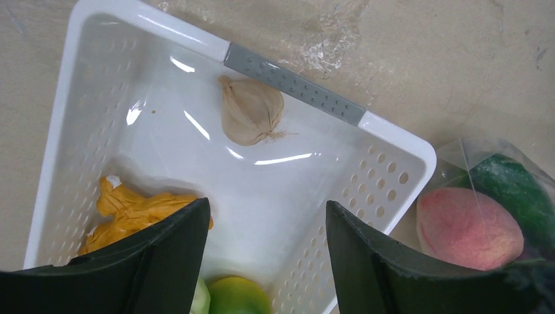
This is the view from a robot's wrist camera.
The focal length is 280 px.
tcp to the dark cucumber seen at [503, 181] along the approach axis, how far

About 5.3 centimetres, forward only.

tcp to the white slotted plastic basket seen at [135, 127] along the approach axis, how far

About 8.7 centimetres, forward only.

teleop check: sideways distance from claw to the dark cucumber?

Close to 18.2 centimetres right.

